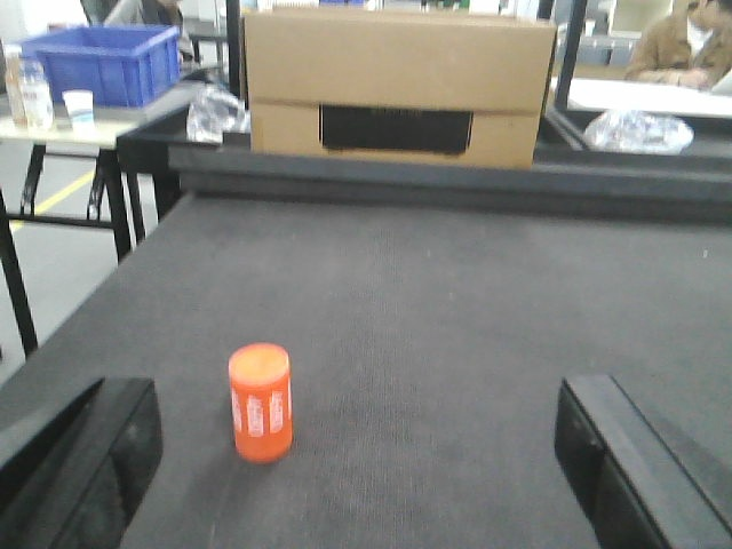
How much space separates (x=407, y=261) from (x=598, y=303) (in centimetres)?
24.2

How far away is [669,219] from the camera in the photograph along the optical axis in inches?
36.67

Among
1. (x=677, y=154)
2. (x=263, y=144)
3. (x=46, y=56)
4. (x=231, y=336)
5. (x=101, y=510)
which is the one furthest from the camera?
(x=46, y=56)

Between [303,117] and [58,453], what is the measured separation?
34.12 inches

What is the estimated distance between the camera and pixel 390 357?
0.578m

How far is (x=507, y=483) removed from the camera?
44.4 cm

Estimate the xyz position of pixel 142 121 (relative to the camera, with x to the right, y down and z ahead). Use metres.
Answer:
(-0.577, -0.352, 1.532)

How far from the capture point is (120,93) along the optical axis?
1.527 metres

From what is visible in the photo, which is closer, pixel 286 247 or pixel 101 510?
pixel 101 510

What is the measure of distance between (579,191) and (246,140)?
2.041 ft

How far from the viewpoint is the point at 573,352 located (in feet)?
1.974

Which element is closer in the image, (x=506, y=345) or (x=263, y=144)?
(x=506, y=345)

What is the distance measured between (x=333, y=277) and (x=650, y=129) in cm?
132.0

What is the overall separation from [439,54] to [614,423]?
2.765 ft

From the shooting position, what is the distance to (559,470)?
1.499 ft

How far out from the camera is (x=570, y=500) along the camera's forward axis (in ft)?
1.420

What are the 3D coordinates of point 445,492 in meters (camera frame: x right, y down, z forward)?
(0.067, 0.182, 0.434)

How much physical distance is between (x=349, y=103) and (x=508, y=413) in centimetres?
56.3

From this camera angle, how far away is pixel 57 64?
1.503 metres

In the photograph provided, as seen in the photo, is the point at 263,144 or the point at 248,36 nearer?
the point at 248,36

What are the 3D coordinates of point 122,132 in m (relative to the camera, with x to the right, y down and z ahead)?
(-0.578, -0.297, 1.406)

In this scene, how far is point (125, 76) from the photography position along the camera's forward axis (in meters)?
1.507

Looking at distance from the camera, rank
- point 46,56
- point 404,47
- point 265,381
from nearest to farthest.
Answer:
point 265,381 < point 404,47 < point 46,56
